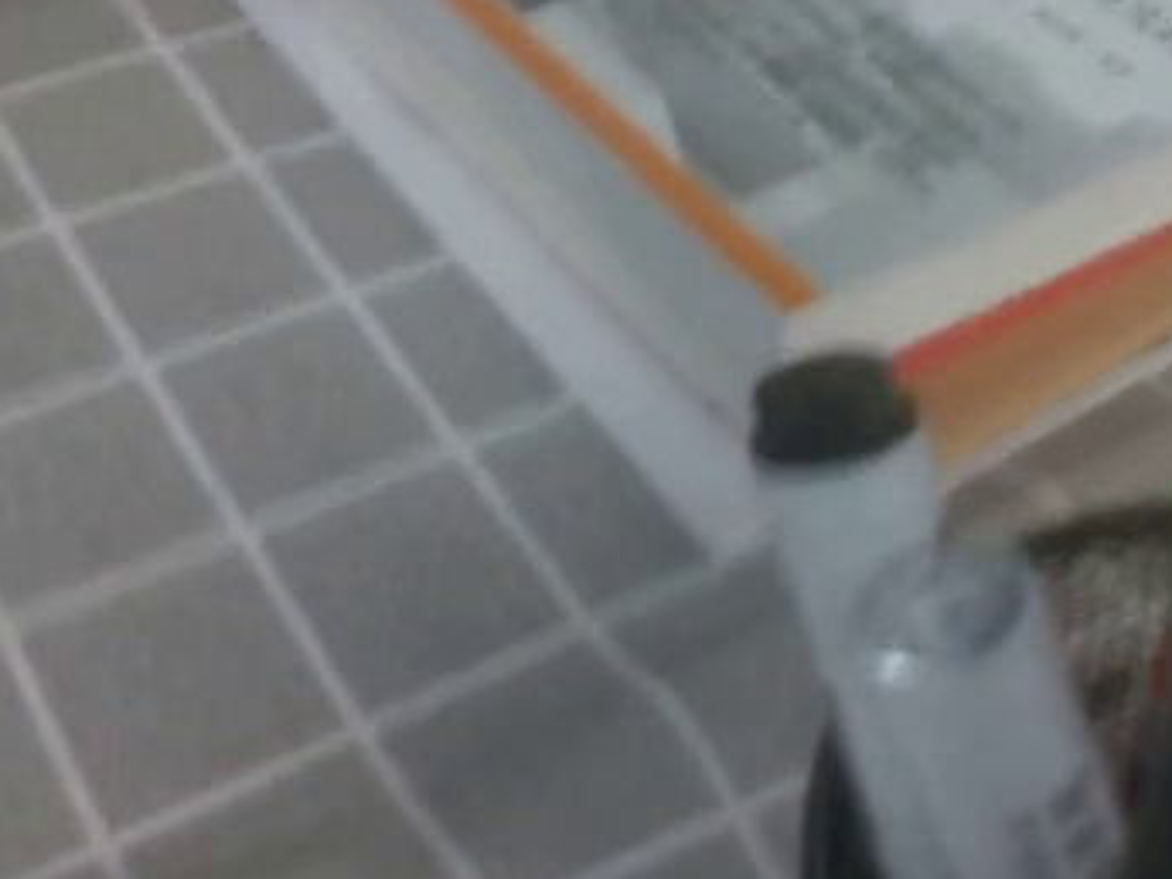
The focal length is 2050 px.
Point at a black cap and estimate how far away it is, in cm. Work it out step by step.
Location: (822, 410)
Edge pixels: (756, 421), (910, 395)
Size in the image = √((910 - 756)² + (421 - 395)²) = 156 px
Physical size ≈ 1.4 cm
Distance from the camera = focal length × physical size / size in the image = 2050 × 1.4 / 156 = 18.4 cm
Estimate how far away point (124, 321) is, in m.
0.39
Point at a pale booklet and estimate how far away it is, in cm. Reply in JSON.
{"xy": [853, 22], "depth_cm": 39.9}
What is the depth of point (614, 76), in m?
0.38
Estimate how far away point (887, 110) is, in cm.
37.5
